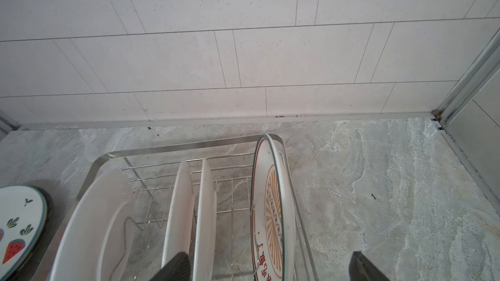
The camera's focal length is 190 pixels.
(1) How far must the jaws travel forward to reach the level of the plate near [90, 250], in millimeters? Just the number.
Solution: 68
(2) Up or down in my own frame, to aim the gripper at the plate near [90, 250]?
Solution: down
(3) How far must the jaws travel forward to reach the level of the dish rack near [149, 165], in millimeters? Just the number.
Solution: 313
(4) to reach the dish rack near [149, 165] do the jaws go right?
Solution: no
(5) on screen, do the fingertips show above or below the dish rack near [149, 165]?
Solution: below
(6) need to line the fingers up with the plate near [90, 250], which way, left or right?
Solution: left
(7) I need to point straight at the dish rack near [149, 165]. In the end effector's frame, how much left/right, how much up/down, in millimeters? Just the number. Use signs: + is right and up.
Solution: -251, -128
